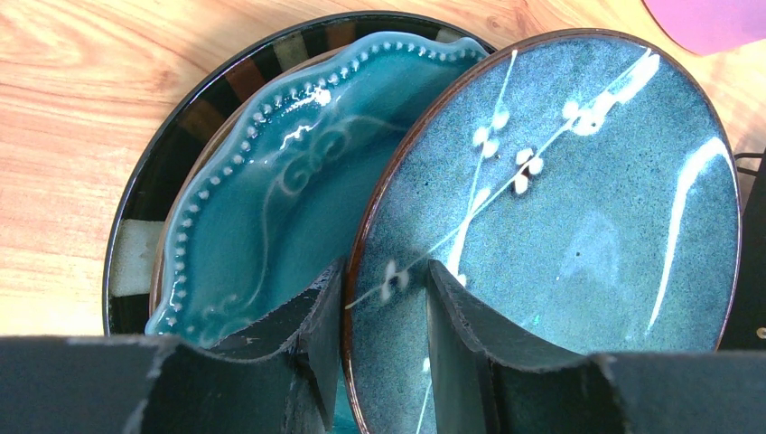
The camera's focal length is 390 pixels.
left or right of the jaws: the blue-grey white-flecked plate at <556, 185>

right

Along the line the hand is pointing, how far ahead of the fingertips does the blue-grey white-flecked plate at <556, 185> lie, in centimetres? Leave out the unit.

3.9

